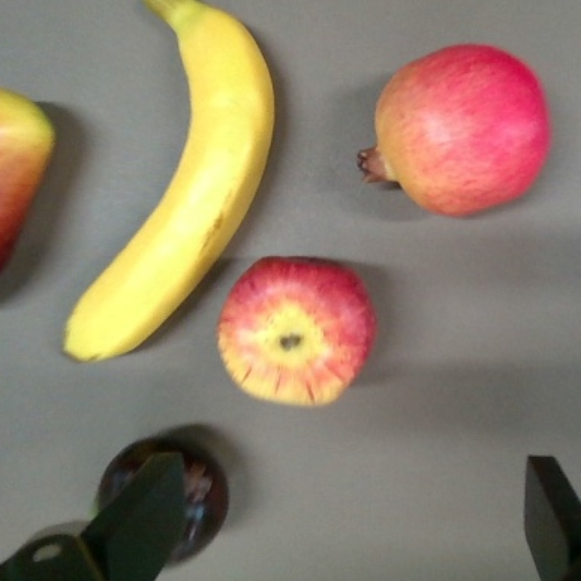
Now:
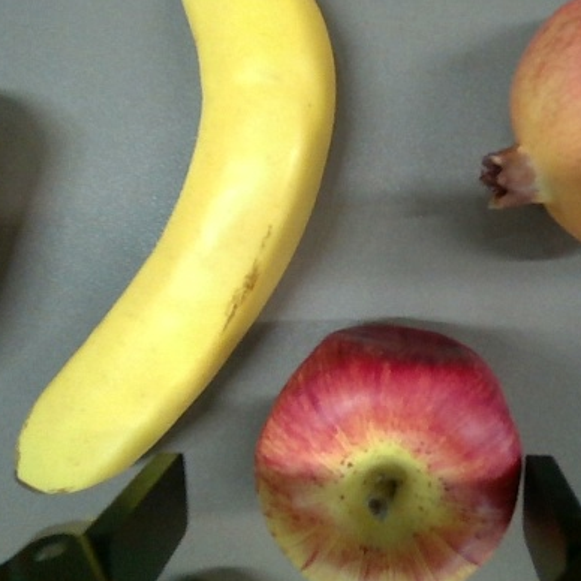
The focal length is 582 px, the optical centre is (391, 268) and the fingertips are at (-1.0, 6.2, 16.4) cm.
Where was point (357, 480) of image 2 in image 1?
[275, 330]
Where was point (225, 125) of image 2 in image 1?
[204, 129]
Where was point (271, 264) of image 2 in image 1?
[232, 214]
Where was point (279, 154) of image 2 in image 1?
[237, 148]
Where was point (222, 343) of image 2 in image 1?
[200, 262]
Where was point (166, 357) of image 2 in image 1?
[165, 269]
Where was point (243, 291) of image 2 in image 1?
[213, 229]
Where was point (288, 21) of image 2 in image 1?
[244, 70]
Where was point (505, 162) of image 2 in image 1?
[367, 155]
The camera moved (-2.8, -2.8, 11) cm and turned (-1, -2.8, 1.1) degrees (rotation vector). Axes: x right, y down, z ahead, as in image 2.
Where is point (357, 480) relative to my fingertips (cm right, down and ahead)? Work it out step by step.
Same point in image 1: (275, 330)
Lens distortion: small
With the camera's turn undone = (275, 330) rotated by (1, 2.8, -1.1) degrees = (306, 321)
Shift in y = 321 - 480 = -159 px
Pixels from centre = 321 - 268 = 53 px
Depth = (focal length * move down - pixels from centre * move ahead) / shift = (582 * (-2.8) - 53 * 11) / (-159) = (-1629.6 - 583) / (-159) = -2212.6 / (-159) = 13.9 cm
Right of the camera = (x - centre x) * depth / focal length = (357 - 391) * 13.9 / 582 = -0.8 cm
Down from the camera = (y - centre y) * depth / focal length = (480 - 268) * 13.9 / 582 = 5.1 cm
From the fingertips = (right, down, depth) - fingertips = (-0.8, 5.1, 13.9) - (-1.0, 6.2, 16.4) = (0.2, -1.1, -2.5) cm
Between the fingers? maybe
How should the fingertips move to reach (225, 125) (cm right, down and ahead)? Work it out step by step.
Same point in image 1: (204, 129)
Lens distortion: small
With the camera's turn undone = (204, 129) rotated by (1, 2.8, -1.1) degrees = (232, 124)
Shift in x = 232 - 225 = 7 px, too small to triangulate
Depth by eye ~ 15.9 cm
Right of the camera = (x - centre x) * depth / focal length = (225 - 391) * 15.9 / 582 = -4.5 cm
Down from the camera = (y - centre y) * depth / focal length = (125 - 268) * 15.9 / 582 = -3.9 cm
From the fingertips = (right, down, depth) - fingertips = (-4.5, -3.9, 15.9) - (-1.0, 6.2, 16.4) = (-3.5, -10.1, -0.5) cm
Between the fingers? no
